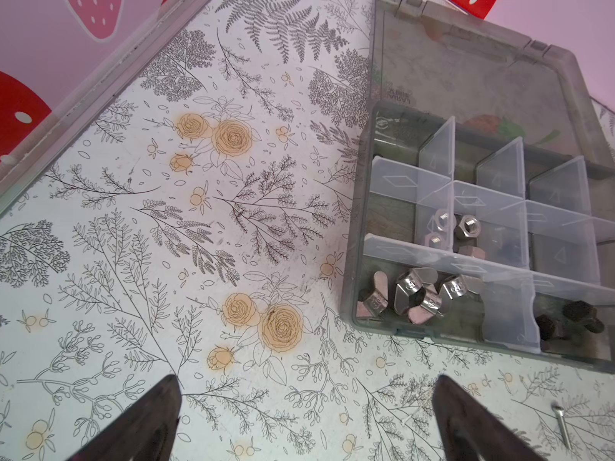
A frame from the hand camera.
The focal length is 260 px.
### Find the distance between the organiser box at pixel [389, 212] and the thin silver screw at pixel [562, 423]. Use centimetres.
Roughly 25.2 cm

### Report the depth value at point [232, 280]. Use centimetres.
Roughly 23.1 cm

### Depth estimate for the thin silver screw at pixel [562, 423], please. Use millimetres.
Roughly 241 mm

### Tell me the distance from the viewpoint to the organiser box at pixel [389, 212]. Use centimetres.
Roughly 27.1 cm

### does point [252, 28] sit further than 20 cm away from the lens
Yes

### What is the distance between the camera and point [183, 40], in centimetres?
Roughly 28.8 cm

